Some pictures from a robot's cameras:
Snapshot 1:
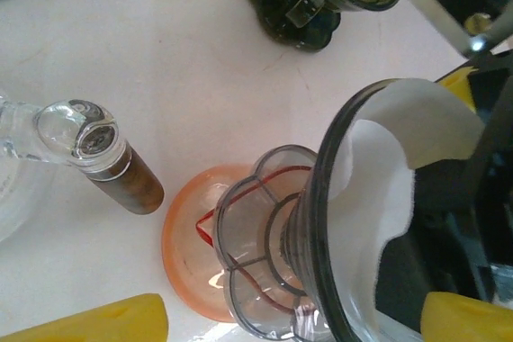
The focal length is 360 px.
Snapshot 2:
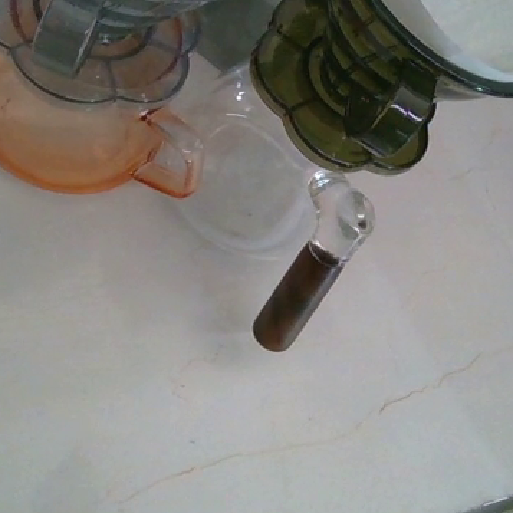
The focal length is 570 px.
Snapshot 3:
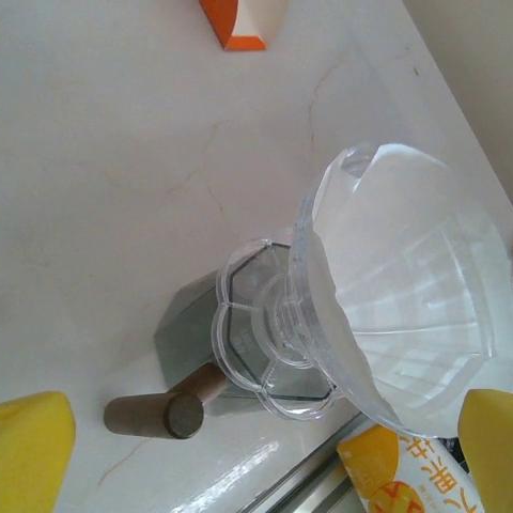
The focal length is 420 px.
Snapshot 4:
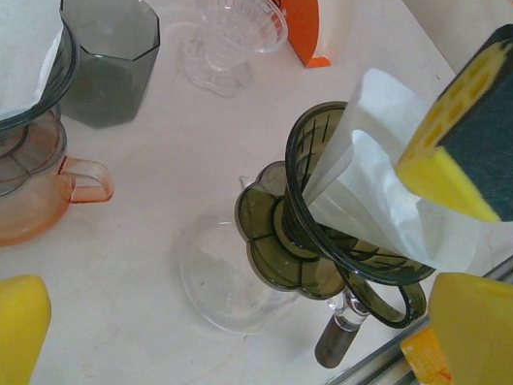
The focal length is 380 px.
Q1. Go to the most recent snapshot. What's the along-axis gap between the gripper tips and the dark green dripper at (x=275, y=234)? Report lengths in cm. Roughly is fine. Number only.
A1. 13

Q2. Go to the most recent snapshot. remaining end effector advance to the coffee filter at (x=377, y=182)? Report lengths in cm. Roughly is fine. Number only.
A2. 8

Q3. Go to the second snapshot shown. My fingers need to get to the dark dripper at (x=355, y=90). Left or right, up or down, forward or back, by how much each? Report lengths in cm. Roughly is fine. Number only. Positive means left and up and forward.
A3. -3, 1, 15

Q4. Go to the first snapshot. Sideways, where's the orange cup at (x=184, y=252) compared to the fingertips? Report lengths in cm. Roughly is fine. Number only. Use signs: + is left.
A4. 7

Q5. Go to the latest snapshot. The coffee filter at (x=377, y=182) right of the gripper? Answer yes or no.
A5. yes

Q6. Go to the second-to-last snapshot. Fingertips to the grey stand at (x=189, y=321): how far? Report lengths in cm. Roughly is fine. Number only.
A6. 14

